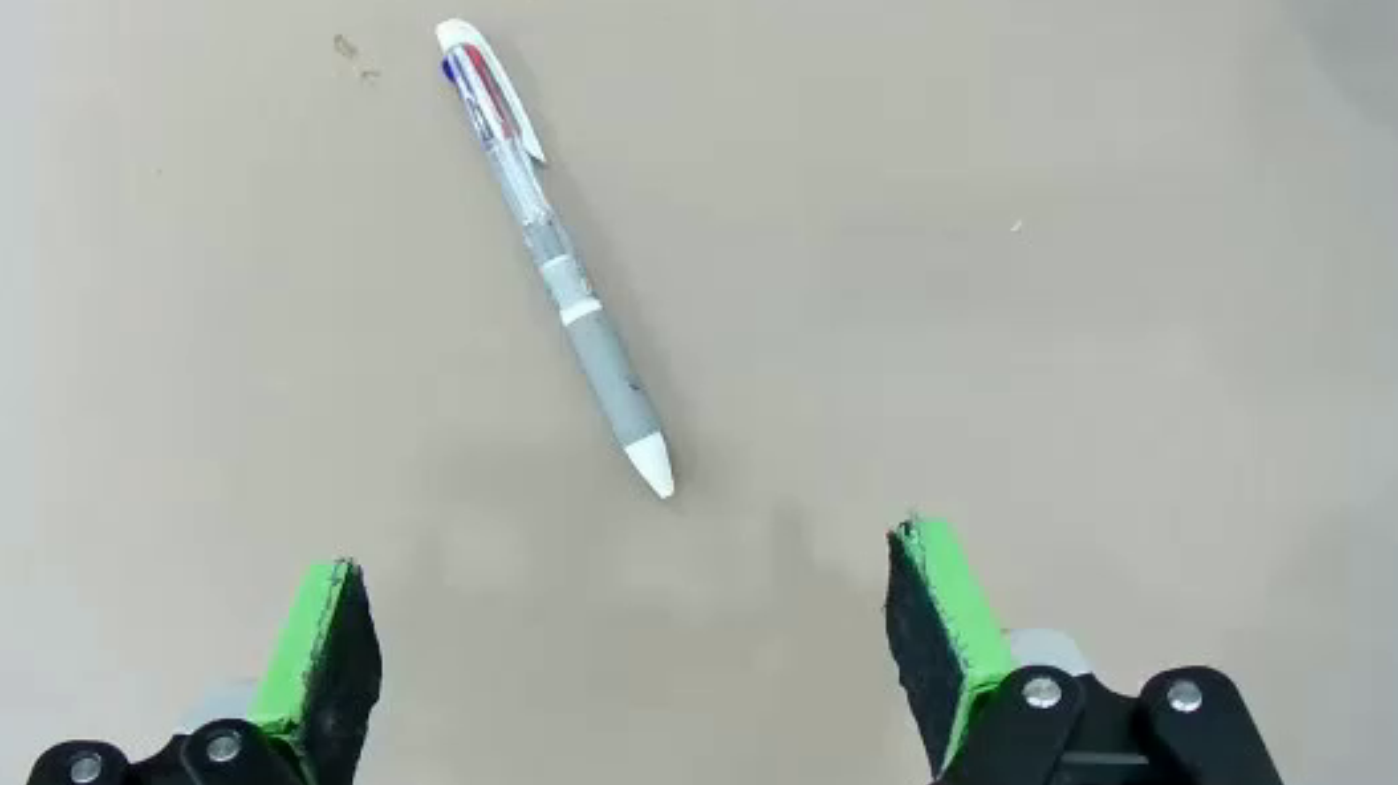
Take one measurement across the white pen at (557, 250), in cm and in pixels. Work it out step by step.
True size: about 14.2 cm
Edge pixels: (452, 20), (670, 495)
Apparent size = sqrt((670 - 452)^2 + (495 - 20)^2) = 523 px
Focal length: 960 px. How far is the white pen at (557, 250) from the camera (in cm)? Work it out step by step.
Distance = focal length * true size / apparent size = 960 * 14.2 / 523 = 26.1 cm
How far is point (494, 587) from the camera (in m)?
0.249
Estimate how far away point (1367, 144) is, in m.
0.218
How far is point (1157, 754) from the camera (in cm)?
8.4
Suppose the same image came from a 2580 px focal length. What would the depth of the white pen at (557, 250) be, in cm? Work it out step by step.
Distance = focal length * true size / apparent size = 2580 * 14.2 / 523 = 70.0 cm
